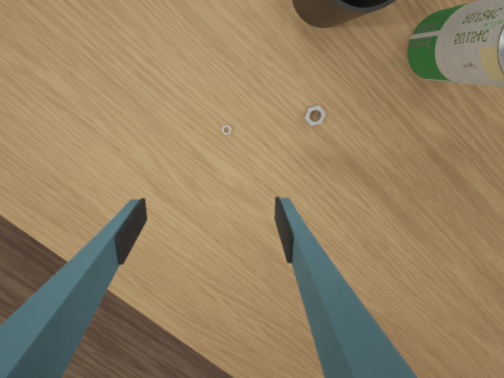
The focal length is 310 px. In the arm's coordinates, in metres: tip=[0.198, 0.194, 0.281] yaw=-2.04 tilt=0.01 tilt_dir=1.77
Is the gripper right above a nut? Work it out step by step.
Nut: at (224, 131)
Going straight down, the gripper lands at: (223, 127)
Offset right in the picture ≈ 0.001 m
Offset up in the picture ≈ -0.005 m
Picture right, in the arm's axes = (cos(yaw), sin(yaw)) = (cos(-2.04), sin(-2.04)) = (-0.452, -0.892)
Picture up, in the arm's axes = (-sin(yaw), cos(yaw)) = (0.892, -0.452)
Move = offset right * picture right + offset up * picture up = 0.001 * (-0.452, -0.892) + (-0.005) * (0.892, -0.452) = (-0.005, 0.001) m
Target = tip + move = (0.198, 0.194) + (-0.005, 0.001) = (0.193, 0.195) m
Distance to move = sqrt((-0.005)^2 + 0.001^2) = 0.005 m
Lined up (within 0.02 m)? 0.005 < 0.02, so yes
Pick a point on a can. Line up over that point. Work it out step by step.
Can: at (461, 44)
Going straight down, the gripper lands at: (223, 127)
Offset right in the picture ≈ 0.184 m
Offset up in the picture ≈ 0.077 m
Picture right, in the arm's axes = (cos(yaw), sin(yaw)) = (cos(-2.04), sin(-2.04)) = (-0.452, -0.892)
Picture up, in the arm's axes = (-sin(yaw), cos(yaw)) = (0.892, -0.452)
Move = offset right * picture right + offset up * picture up = 0.184 * (-0.452, -0.892) + 0.077 * (0.892, -0.452) = (-0.014, -0.199) m
Target = tip + move = (0.198, 0.194) + (-0.014, -0.199) = (0.184, -0.005) m
Distance to move = sqrt((-0.014)^2 + (-0.199)^2) = 0.199 m
Lined up to begin with (within 0.02 m)? 0.199 >= 0.02, so no
